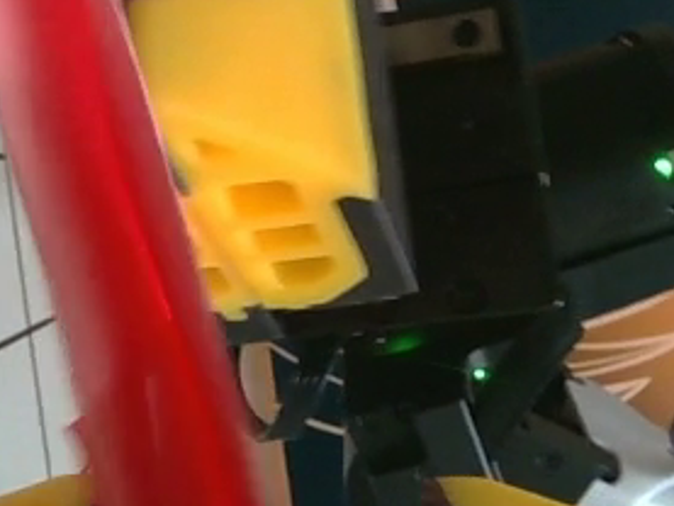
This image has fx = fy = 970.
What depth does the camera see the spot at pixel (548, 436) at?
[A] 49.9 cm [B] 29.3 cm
[B]

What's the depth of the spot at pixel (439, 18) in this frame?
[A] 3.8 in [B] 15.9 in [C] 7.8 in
[C]

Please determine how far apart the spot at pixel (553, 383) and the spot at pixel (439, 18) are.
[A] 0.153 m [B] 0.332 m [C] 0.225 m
[A]

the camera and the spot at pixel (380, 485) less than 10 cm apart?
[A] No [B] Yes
[A]

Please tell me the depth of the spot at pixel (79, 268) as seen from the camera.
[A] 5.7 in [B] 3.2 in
[B]

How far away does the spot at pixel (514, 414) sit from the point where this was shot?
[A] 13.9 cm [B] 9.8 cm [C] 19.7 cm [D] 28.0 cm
[D]

